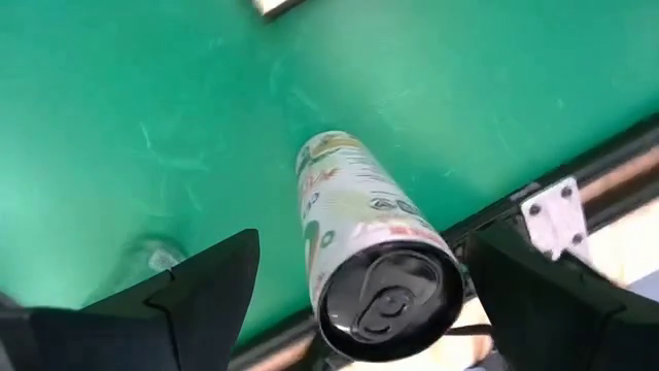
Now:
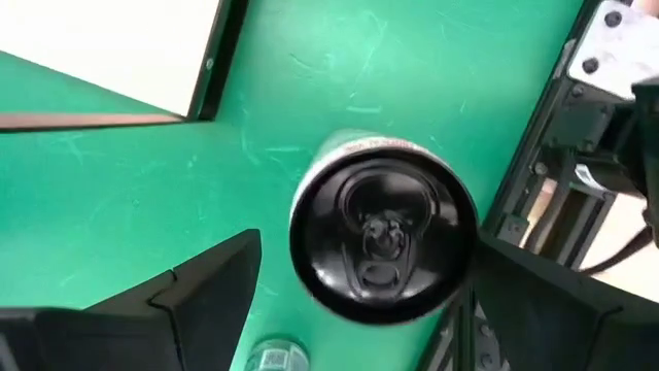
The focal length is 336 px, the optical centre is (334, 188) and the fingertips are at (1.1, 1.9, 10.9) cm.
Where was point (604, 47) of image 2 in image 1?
[549, 205]
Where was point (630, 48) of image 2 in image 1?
[559, 217]
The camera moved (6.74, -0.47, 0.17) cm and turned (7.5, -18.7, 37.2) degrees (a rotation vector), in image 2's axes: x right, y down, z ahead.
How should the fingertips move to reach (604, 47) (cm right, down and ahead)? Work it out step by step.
Same point in image 1: (549, 205)
Lens distortion: small
With the camera's turn undone = (549, 205) rotated by (-7.5, 18.7, -37.2) degrees = (705, 42)
Shift in x = 705 - 604 = 101 px
Pixels from centre = 705 - 334 = 371 px
Depth = (focal length · move right - pixels from centre · move ahead) / shift = (336 · 6.74 - 371 · 0.17) / 101 = (2264.64 - 63.07) / 101 = 2201.57 / 101 = 21.8 cm
Right of the camera ≈ 17.8 cm
Down from the camera ≈ -9.3 cm
From the fingertips = (right, down, depth) - fingertips = (17.8, -9.3, 21.8) - (1.1, 1.9, 10.9) = (16.7, -11.2, 10.9) cm
Would the fingertips close on that exact spot? no
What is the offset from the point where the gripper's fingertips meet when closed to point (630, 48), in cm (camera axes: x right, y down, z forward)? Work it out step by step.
Same point in image 1: (559, 217)
Lens distortion: small
With the camera's turn undone = (559, 217) rotated by (-7.5, 18.7, -37.2) degrees = (732, 43)
Shift in x = 732 - 630 = 102 px
Pixels from centre = 732 - 334 = 398 px
Depth = (focal length · move right - pixels from centre · move ahead) / shift = (336 · 6.74 - 398 · 0.17) / 102 = (2264.64 - 67.66) / 102 = 2196.98 / 102 = 21.5 cm
Right of the camera ≈ 19.2 cm
Down from the camera ≈ -9.1 cm
From the fingertips = (right, down, depth) - fingertips = (19.2, -9.1, 21.5) - (1.1, 1.9, 10.9) = (18.1, -11.0, 10.6) cm
Would the fingertips close on that exact spot? no
